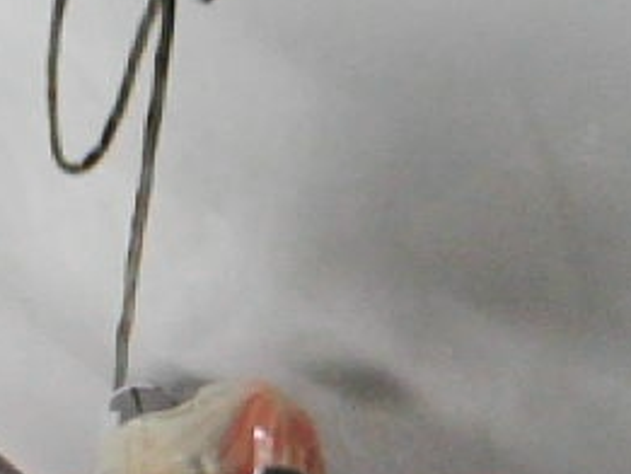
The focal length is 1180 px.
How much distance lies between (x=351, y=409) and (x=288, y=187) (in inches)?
1.51

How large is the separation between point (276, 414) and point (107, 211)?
0.209ft

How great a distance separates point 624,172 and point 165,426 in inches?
2.59

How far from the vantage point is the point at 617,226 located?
15.8 centimetres

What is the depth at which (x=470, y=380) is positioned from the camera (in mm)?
179

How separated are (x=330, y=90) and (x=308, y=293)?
3.5cm

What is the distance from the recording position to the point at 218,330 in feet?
0.67

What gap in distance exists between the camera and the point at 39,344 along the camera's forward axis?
230 mm

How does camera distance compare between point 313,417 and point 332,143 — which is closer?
point 332,143

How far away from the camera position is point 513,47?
0.16 metres

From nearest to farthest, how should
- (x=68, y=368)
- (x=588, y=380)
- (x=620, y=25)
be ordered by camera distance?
(x=620, y=25) < (x=588, y=380) < (x=68, y=368)

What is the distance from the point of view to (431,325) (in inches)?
7.06

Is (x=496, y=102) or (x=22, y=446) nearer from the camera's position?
(x=496, y=102)

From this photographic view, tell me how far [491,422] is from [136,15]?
3.25 inches

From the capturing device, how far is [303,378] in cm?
19.7

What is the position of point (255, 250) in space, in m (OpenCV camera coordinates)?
(-0.010, 0.002, 0.192)

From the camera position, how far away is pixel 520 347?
6.80 inches

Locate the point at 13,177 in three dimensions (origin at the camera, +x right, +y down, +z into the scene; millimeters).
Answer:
(-56, -11, 216)

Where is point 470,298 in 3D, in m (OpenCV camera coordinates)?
(0.022, 0.009, 0.174)

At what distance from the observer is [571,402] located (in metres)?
0.17

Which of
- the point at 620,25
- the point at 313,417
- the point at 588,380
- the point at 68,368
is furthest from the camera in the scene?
the point at 68,368

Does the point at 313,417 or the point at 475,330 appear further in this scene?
the point at 313,417

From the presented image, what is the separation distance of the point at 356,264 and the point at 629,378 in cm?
4.2
